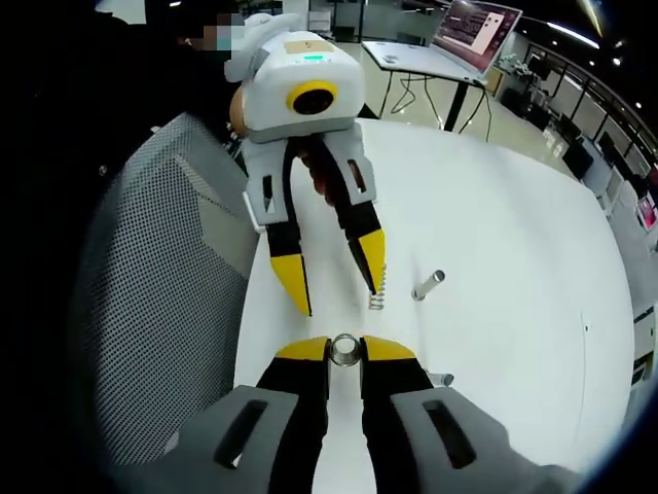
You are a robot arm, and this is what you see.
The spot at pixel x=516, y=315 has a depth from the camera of 20.9 centimeters.
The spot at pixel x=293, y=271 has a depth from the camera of 14.3 centimeters.
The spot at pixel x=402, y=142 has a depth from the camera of 38.4 centimeters.
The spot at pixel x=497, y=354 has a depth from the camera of 18.6 centimeters.
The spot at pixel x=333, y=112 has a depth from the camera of 11.3 centimeters.
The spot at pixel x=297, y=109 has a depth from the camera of 9.8 centimeters.
